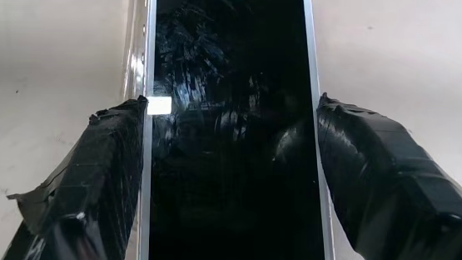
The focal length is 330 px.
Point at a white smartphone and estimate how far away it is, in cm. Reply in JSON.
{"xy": [235, 204], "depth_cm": 9.2}
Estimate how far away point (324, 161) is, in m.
0.096
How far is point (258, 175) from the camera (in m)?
0.095
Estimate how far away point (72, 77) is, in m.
0.110
